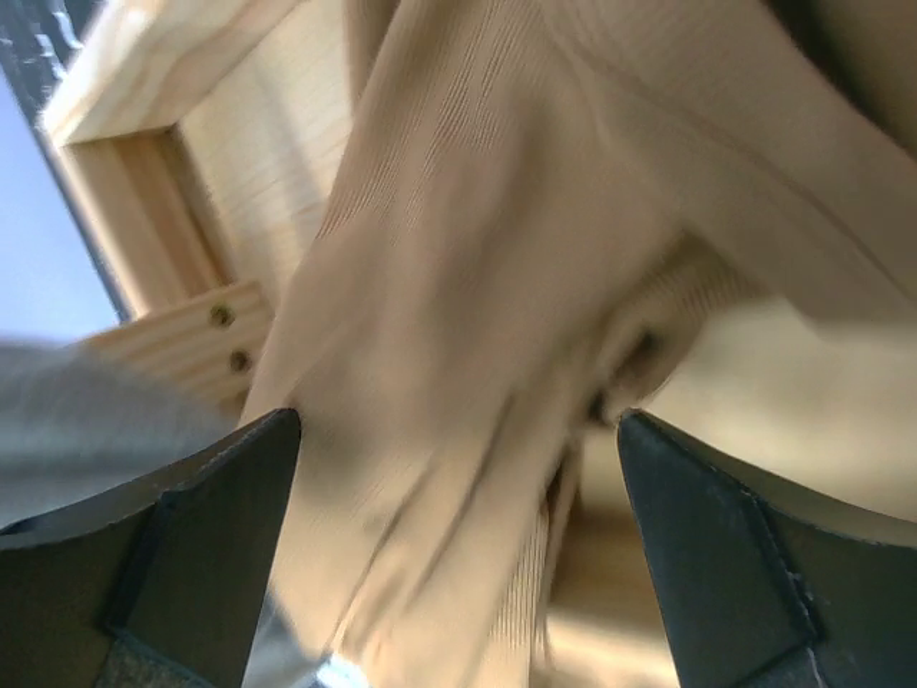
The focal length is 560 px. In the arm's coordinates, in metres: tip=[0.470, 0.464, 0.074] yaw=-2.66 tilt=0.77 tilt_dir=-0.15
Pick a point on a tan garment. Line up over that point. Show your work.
Tan garment: pixel (555, 168)
Where the gripper would land: (457, 423)
Error right in the image ≈ 0.020 m
Error up in the image ≈ 0.066 m
Image right, in the arm's axes = (cos(yaw), sin(yaw)) = (cos(-2.66), sin(-2.66)) = (-0.886, -0.463)
Image up, in the arm's axes = (-sin(yaw), cos(yaw)) = (0.463, -0.886)
Move = error right × image right + error up × image up = 0.020 × (-0.886, -0.463) + 0.066 × (0.463, -0.886) = (0.013, -0.068) m
New position = tip + move = (0.470, 0.464) + (0.013, -0.068) = (0.483, 0.396) m
Length of the move = √(0.013² + (-0.068)²) = 0.069 m
Already lined up (within 0.02 m)? 0.069 ≥ 0.02, so no
